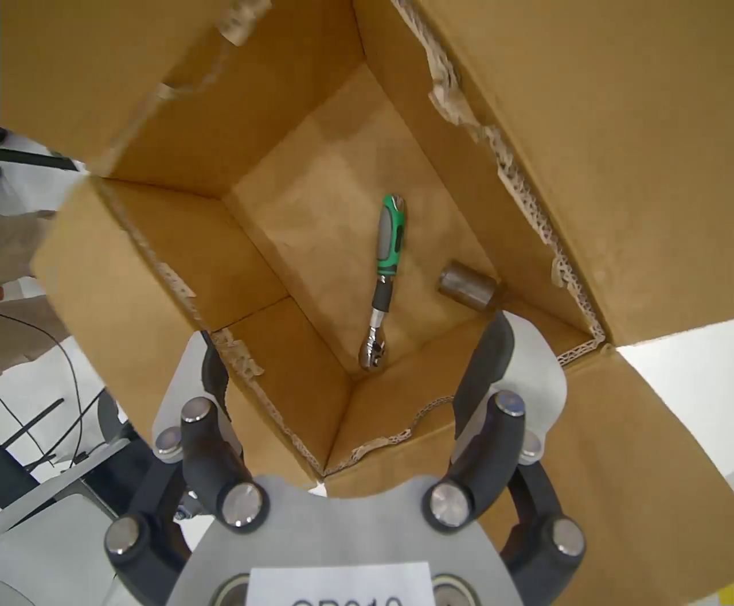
[INFO] camera depth of the short metal socket at pixel (467, 285): 11.1 in
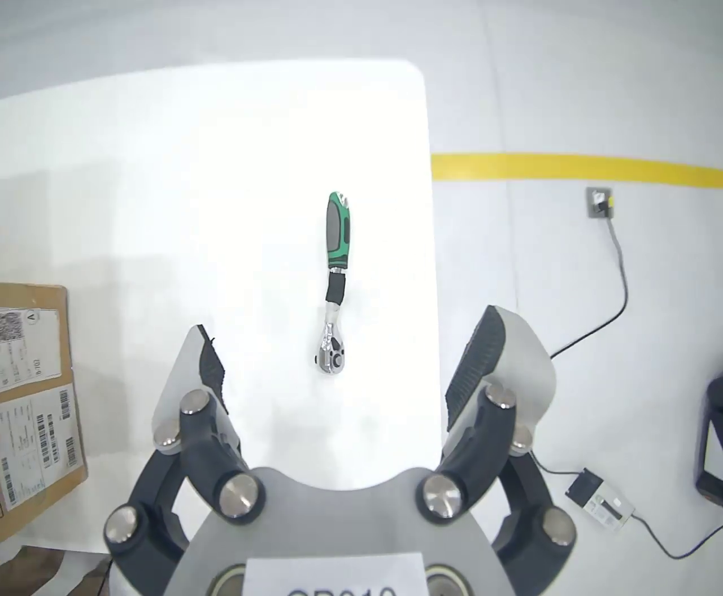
[INFO] camera depth of the spot at (300, 157): 12.3 in
